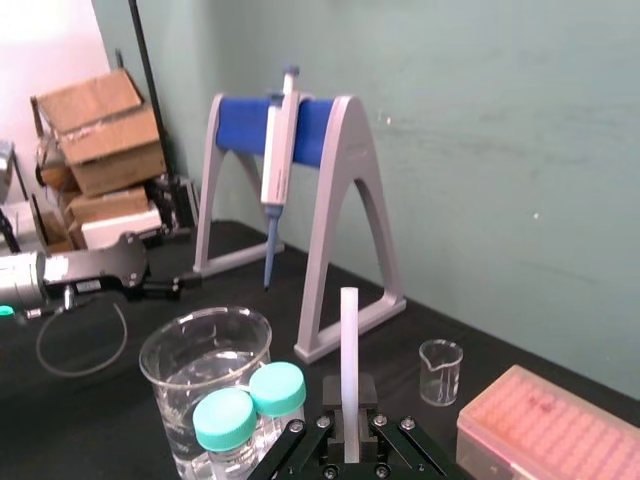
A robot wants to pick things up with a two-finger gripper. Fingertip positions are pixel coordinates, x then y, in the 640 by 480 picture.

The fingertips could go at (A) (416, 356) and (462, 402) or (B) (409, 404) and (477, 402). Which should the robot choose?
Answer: A

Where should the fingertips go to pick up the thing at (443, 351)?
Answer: [[407, 373], [471, 383]]

